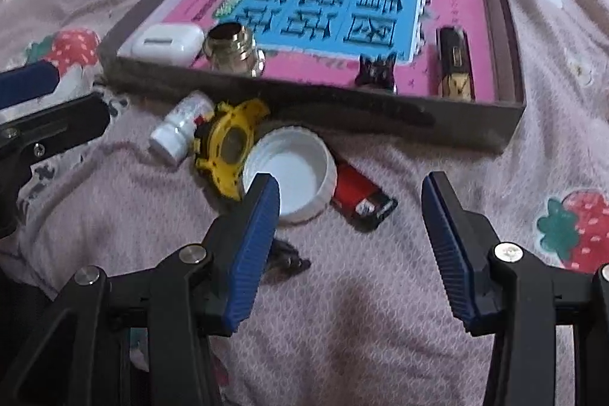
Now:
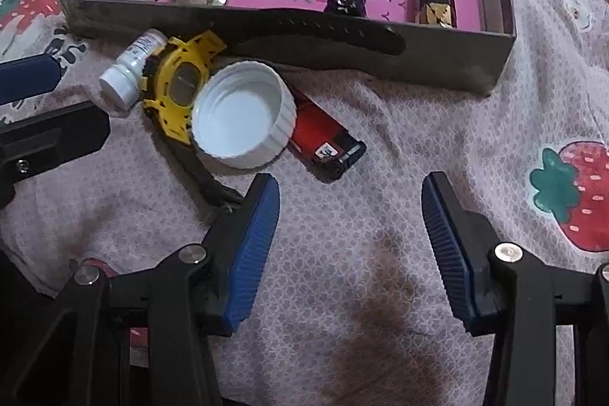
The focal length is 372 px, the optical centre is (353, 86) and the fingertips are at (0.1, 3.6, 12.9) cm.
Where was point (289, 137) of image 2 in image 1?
[332, 195]
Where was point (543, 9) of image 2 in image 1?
[549, 70]
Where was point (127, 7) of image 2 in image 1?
[171, 69]
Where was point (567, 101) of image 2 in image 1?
[570, 155]
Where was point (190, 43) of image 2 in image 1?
[238, 108]
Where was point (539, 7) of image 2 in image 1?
[546, 69]
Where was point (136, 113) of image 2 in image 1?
[185, 169]
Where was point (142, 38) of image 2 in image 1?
[188, 99]
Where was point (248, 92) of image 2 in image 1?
[293, 154]
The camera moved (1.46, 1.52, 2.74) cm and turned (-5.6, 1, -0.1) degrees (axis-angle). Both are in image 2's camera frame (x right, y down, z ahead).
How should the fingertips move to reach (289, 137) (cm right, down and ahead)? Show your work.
Match in image 1: (332, 195)
Lens distortion: small
Without the rotation = (332, 195) rotated by (5.6, -1, 0.1) degrees = (326, 157)
Disparity in x = 326 - 289 = 37 px
Pixels from centre = 326 - 353 = -27 px
Depth = (focal length * move right - pixels from centre * move ahead) / disparity = (372 * 1.46 - (-27) * 2.74) / 37 = (543.12 - (-73.98)) / 37 = 617.1 / 37 = 16.7 cm
Right of the camera = (x - centre x) * depth / focal length = (289 - 353) * 16.7 / 372 = -2.9 cm
Down from the camera = (y - centre y) * depth / focal length = (137 - 86) * 16.7 / 372 = 2.3 cm
From the fingertips = (right, down, depth) - fingertips = (-2.9, 2.3, 16.7) - (0.1, 3.6, 12.9) = (-3.0, -1.3, 3.8) cm
Is that point where the fingertips would close? no
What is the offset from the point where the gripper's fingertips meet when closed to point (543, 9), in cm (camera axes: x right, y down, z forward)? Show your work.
Match in image 1: (549, 70)
Lens distortion: too large to triangulate
Estimated depth ≈ 22.0 cm
Right of the camera ≈ 12.6 cm
Down from the camera ≈ -5.1 cm
From the fingertips = (right, down, depth) - fingertips = (12.6, -5.1, 22.0) - (0.1, 3.6, 12.9) = (12.5, -8.7, 9.1) cm
Is that point where the fingertips would close? no
